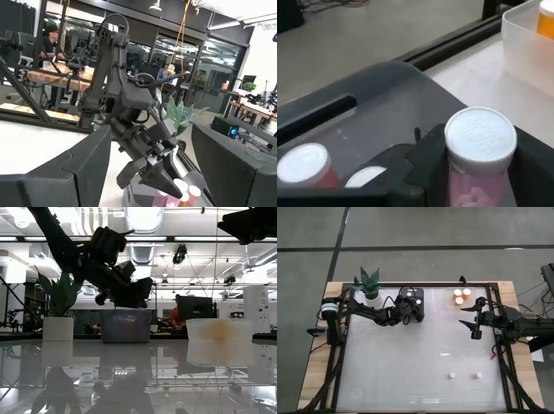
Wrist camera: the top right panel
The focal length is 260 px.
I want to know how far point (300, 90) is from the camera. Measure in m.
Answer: 1.707 m
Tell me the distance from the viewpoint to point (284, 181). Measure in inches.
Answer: 6.0 in
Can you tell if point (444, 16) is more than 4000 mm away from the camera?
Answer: Nope
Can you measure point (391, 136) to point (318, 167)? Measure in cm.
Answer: 8.2 cm
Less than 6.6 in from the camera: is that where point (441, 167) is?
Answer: Yep
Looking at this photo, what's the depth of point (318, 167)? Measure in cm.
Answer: 15.7 cm
